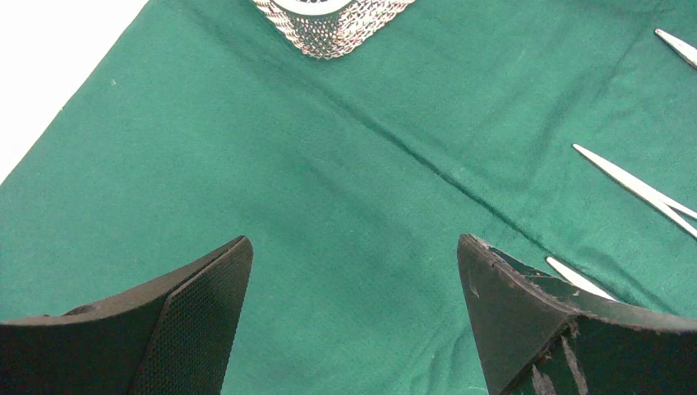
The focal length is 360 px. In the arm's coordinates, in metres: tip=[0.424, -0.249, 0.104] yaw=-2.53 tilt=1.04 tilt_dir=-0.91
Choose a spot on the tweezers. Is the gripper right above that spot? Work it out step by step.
Tweezers: pixel (680, 47)
Where the gripper would land: (365, 248)
Gap right in the image ≈ 0.207 m
Gap up in the image ≈ 0.130 m
Image right, in the arm's axes = (cos(yaw), sin(yaw)) = (cos(-2.53), sin(-2.53)) = (-0.819, -0.574)
Image up, in the arm's axes = (-sin(yaw), cos(yaw)) = (0.574, -0.819)
Move = gap right × image right + gap up × image up = 0.207 × (-0.819, -0.574) + 0.130 × (0.574, -0.819) = (-0.095, -0.225) m
New position = tip + move = (0.424, -0.249) + (-0.095, -0.225) = (0.329, -0.474) m
Length of the move = √((-0.095)² + (-0.225)²) = 0.244 m
Lined up (within 0.02 m)? 0.244 ≥ 0.02, so no
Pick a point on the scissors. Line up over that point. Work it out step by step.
Scissors: pixel (659, 201)
Where the gripper would land: (365, 248)
Gap right in the image ≈ 0.185 m
Gap up in the image ≈ 0.029 m
Image right, in the arm's axes = (cos(yaw), sin(yaw)) = (cos(-2.53), sin(-2.53)) = (-0.819, -0.574)
Image up, in the arm's axes = (-sin(yaw), cos(yaw)) = (0.574, -0.819)
Move = gap right × image right + gap up × image up = 0.185 × (-0.819, -0.574) + 0.029 × (0.574, -0.819) = (-0.135, -0.130) m
New position = tip + move = (0.424, -0.249) + (-0.135, -0.130) = (0.289, -0.379) m
Length of the move = √((-0.135)² + (-0.130)²) = 0.187 m
Lined up to begin with (within 0.02 m)? 0.187 ≥ 0.02, so no
